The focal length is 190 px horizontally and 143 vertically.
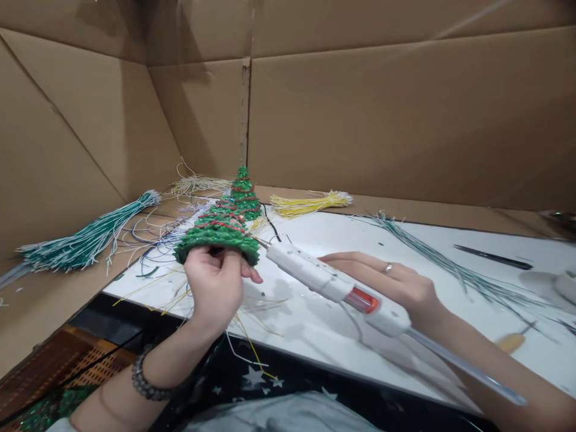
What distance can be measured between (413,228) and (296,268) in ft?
1.553

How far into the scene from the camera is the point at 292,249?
183 mm

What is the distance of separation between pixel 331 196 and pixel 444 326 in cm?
43.8

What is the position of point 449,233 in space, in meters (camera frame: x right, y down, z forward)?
(0.351, 0.053, 0.559)

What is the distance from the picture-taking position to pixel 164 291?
253 millimetres

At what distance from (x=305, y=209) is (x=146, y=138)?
0.519 metres

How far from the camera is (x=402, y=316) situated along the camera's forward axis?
0.151 metres

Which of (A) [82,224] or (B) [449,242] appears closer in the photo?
(A) [82,224]

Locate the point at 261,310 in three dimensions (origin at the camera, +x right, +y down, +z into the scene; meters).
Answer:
(-0.037, 0.175, 0.266)

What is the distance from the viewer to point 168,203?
486 millimetres

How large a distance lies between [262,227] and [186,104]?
55.2cm

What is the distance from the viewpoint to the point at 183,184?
60.3 cm

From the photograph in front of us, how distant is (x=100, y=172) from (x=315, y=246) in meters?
0.533

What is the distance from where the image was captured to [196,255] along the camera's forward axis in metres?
0.179

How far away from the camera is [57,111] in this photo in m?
0.256

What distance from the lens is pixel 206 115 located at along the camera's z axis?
544 mm

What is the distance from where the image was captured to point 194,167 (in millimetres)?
678

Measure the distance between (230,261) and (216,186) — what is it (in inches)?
20.30

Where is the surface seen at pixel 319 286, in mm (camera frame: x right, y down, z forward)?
(23, 72, 159)
